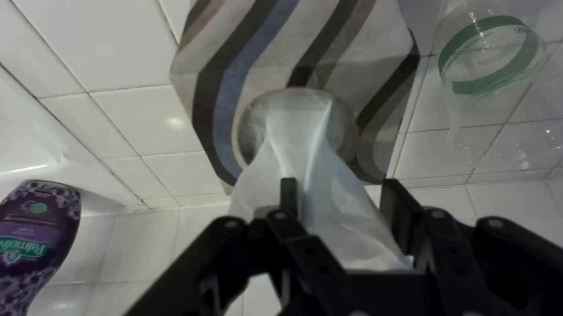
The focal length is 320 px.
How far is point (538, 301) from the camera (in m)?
0.10
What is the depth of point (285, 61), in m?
0.15
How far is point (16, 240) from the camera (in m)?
0.40
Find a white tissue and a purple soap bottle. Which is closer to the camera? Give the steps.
White tissue: pixel (295, 144), depth ≈ 16.2 cm
Purple soap bottle: pixel (35, 237), depth ≈ 41.2 cm
Comparison: 16.2 < 41.2
Answer: white tissue
